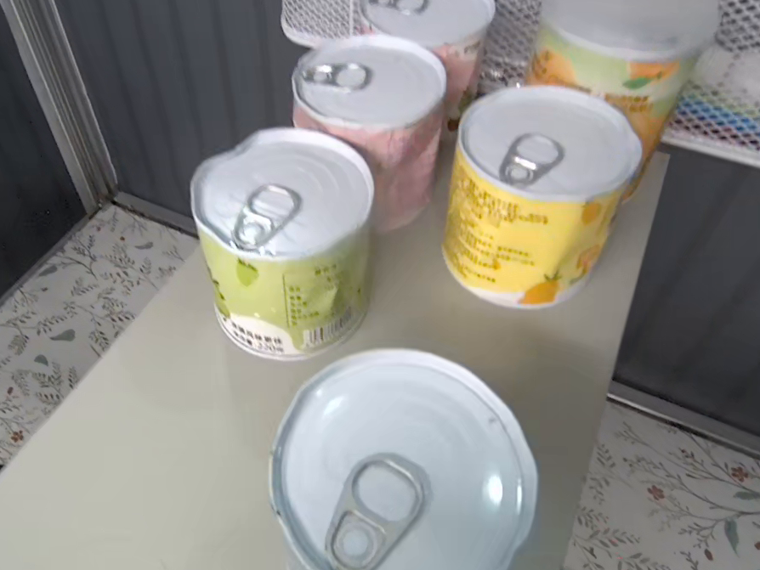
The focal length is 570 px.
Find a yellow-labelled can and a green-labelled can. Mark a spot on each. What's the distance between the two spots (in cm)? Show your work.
Yellow-labelled can: pixel (539, 200), depth ~ 22.7 cm
Green-labelled can: pixel (283, 247), depth ~ 21.8 cm
Difference across the image ~ 10.3 cm
Depth difference = 22.7 - 21.8 = 0.9 cm
Straight-line distance = sqrt(difference across the image**2 + depth difference**2) = sqrt(10.3**2 + 0.9**2) = 10.3 cm
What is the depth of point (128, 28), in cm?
67.6
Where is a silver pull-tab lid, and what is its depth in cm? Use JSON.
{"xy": [402, 503], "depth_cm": 15.7}
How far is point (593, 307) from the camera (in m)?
0.27
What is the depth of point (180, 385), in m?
0.26
